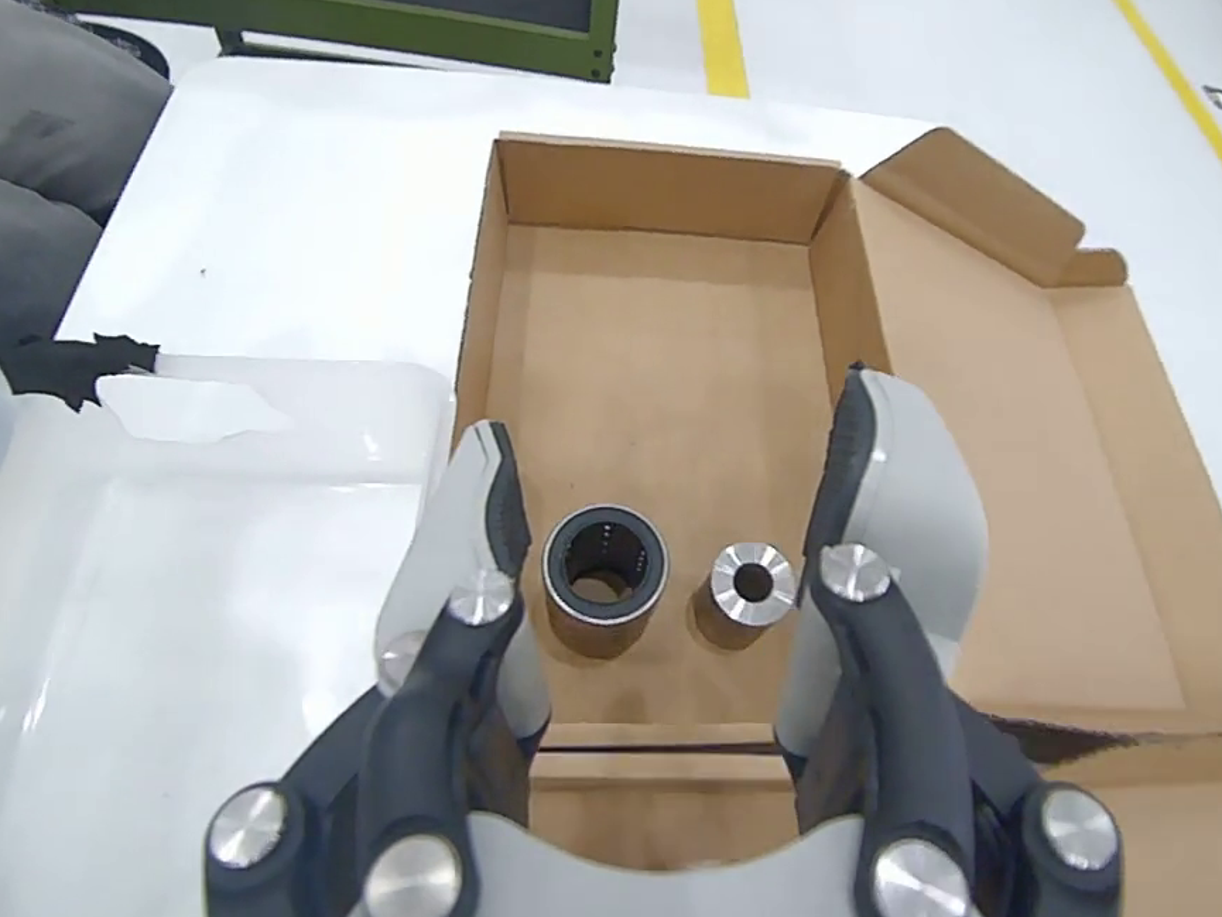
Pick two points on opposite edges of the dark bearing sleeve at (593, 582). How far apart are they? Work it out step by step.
Real size: about 4.8 cm
Endpoints: (544, 582), (664, 582)
Apparent size = 664 - 544 = 120 px
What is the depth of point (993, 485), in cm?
34.7
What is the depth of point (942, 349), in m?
0.379
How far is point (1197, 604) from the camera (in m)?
0.398
